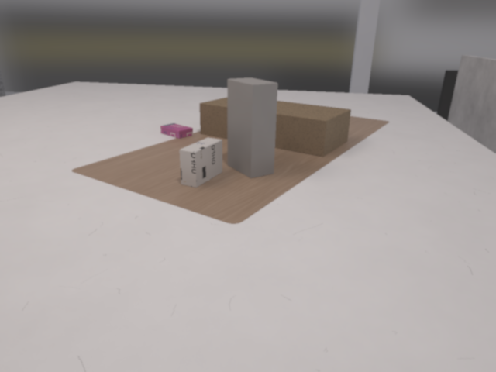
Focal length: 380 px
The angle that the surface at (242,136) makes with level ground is 90 degrees.
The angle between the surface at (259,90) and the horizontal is 90 degrees.
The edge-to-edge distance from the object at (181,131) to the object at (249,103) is 17.0 cm.
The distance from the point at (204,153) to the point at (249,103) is 8.4 cm.
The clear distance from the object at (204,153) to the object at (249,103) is 2.0 cm.
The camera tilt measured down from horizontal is 22 degrees.
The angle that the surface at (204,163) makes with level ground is 90 degrees.
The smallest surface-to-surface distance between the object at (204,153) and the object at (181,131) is 17.4 cm.
